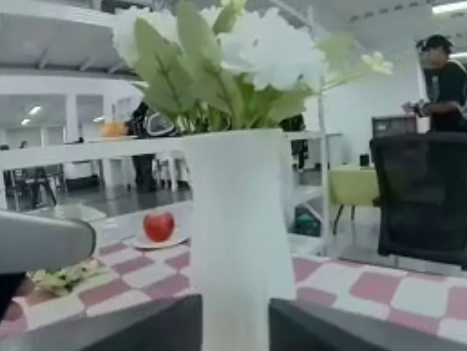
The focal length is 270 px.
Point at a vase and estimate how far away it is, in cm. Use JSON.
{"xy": [239, 265], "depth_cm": 18.5}
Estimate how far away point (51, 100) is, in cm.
553.4
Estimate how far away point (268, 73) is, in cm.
14.7
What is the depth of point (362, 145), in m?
5.013
